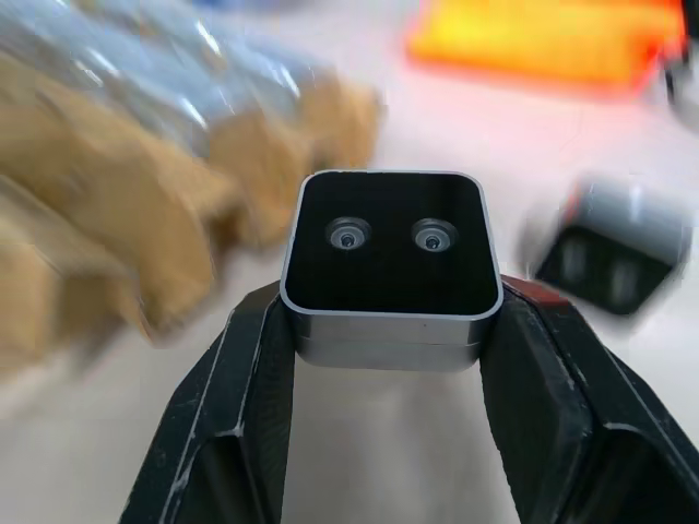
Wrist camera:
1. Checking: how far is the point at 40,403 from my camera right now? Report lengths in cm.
I'd say 11.4 centimeters.
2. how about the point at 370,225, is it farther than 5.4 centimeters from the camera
Yes.
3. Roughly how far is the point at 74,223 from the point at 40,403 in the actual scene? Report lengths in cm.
Just about 4.9 centimeters.
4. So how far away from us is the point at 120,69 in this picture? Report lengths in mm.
Depth: 170 millimeters.
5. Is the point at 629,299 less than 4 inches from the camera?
No.
